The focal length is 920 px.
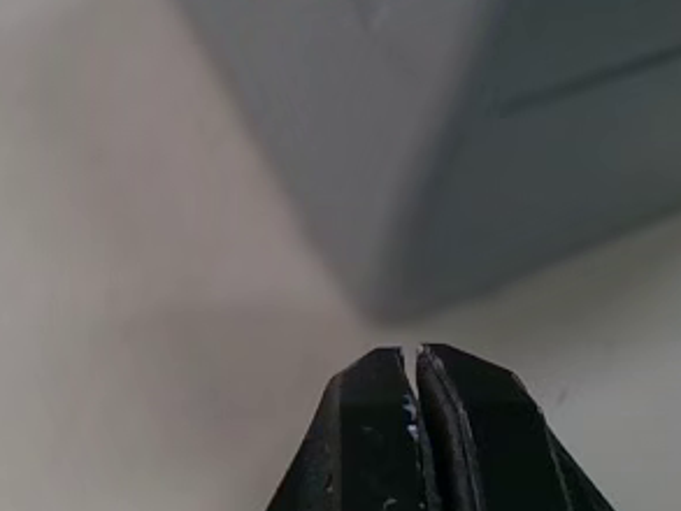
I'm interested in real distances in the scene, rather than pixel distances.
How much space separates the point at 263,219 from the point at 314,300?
0.014 meters

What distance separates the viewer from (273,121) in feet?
0.389

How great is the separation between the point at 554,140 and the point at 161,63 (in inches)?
2.57

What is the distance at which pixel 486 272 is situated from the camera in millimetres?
117

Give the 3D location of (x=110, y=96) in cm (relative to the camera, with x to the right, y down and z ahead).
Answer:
(-3.3, -2.3, 13.1)

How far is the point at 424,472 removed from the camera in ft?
0.234

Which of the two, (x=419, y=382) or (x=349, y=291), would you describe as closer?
(x=419, y=382)

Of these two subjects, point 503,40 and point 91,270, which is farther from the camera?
point 91,270

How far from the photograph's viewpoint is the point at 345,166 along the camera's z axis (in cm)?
10.3

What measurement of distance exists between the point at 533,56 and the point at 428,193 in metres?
0.019

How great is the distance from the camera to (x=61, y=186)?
0.402 feet

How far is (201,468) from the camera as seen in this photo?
0.345 feet

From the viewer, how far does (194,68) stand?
0.443 feet

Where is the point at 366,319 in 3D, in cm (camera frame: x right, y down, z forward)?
(0.3, 0.8, 11.7)

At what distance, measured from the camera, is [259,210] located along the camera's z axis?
0.408 feet

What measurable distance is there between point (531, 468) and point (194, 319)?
2.24 inches

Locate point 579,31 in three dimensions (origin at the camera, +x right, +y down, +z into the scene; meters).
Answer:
(0.020, -0.019, 0.078)

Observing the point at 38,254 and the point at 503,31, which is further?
the point at 38,254

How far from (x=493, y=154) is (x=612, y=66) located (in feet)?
0.044

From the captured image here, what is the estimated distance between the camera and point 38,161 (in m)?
0.124

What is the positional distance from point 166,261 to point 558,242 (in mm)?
51
